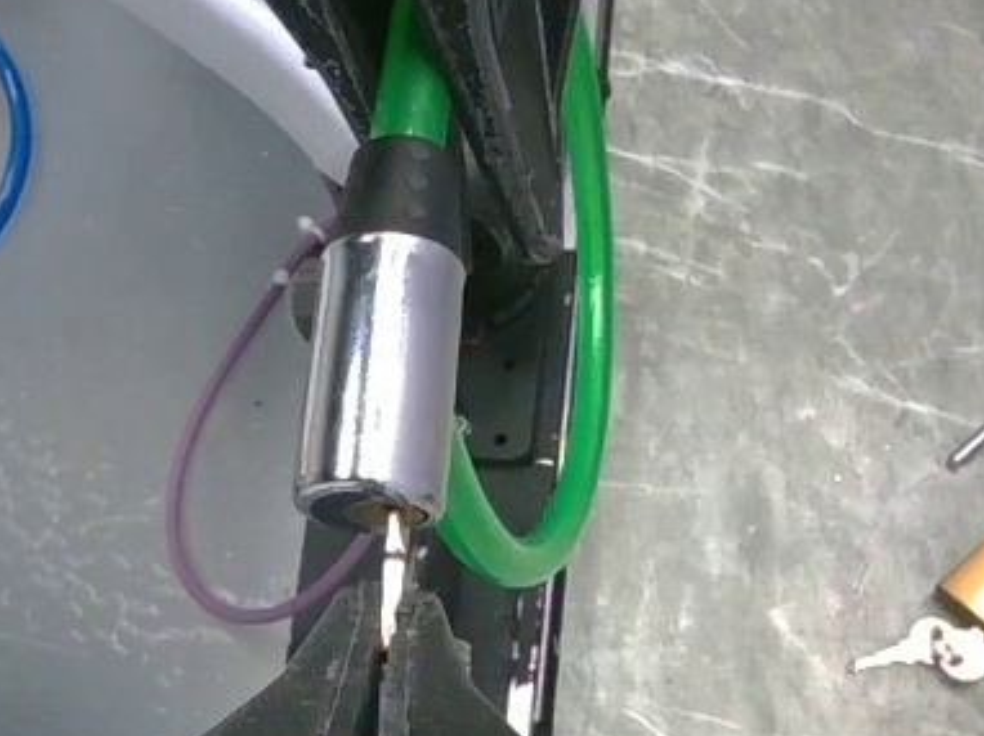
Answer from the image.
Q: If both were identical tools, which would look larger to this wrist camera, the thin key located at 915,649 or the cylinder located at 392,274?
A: the cylinder
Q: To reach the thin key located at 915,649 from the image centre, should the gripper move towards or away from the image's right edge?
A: towards
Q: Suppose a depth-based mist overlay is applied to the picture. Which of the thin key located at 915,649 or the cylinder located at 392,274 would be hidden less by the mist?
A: the cylinder
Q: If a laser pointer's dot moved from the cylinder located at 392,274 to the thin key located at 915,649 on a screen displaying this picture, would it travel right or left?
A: right
